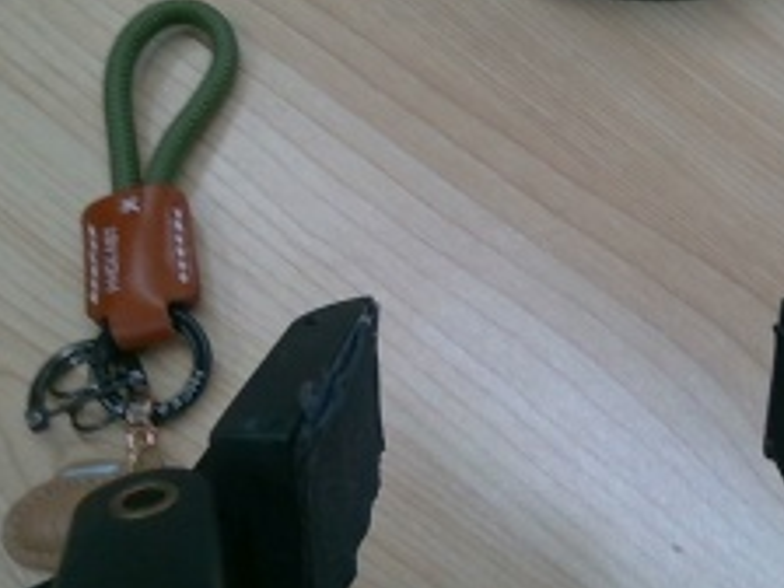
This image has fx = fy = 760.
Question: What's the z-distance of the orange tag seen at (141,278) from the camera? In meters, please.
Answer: 0.18 meters

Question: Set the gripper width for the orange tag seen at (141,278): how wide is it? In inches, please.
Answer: 1 inch

